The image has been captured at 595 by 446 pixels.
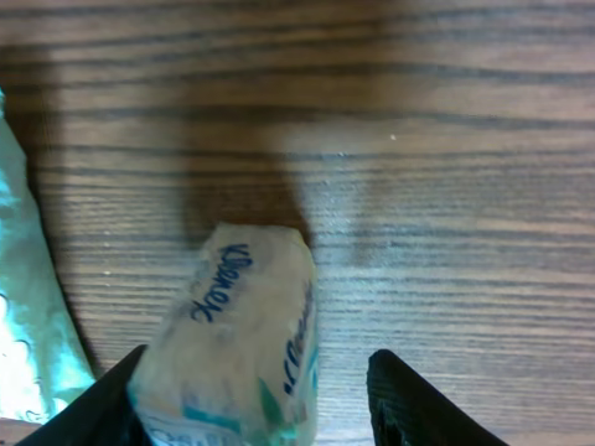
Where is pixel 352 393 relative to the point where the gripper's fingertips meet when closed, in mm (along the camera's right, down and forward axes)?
(25, 26, 48)

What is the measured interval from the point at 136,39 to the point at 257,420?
0.248 feet

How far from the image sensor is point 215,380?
6.3cm

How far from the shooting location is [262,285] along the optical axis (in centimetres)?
8.1

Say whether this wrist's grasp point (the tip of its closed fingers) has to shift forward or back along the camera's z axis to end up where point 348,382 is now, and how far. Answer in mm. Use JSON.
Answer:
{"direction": "forward", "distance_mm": 44}

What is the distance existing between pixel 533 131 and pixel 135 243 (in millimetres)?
101

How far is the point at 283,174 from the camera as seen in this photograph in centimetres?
9.6

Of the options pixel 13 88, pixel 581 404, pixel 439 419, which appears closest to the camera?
pixel 439 419

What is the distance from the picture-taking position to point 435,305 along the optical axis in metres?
0.118

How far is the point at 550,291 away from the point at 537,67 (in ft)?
0.205

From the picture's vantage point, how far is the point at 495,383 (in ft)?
0.445

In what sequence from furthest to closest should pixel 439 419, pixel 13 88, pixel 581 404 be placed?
1. pixel 581 404
2. pixel 13 88
3. pixel 439 419

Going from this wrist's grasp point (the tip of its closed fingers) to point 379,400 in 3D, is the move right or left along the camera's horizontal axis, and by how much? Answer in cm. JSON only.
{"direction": "right", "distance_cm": 2.3}

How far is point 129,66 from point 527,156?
3.51 inches

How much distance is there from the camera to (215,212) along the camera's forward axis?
0.103 metres

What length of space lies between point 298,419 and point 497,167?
0.227 ft

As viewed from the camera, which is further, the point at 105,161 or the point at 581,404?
the point at 581,404

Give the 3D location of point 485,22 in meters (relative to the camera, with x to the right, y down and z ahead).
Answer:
(0.035, -0.038, 0.077)

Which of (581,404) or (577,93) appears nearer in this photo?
(577,93)

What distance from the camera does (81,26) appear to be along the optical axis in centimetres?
7.9

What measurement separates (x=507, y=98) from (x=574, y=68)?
12 millimetres

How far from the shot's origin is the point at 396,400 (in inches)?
3.06

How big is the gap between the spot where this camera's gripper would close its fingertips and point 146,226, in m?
0.050

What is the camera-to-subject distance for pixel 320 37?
7.9 centimetres

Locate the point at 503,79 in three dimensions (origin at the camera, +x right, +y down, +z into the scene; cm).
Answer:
(4.2, -2.9, 8.3)

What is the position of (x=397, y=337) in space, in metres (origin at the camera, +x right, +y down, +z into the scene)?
(0.031, 0.035, 0.126)

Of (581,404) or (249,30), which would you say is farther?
(581,404)
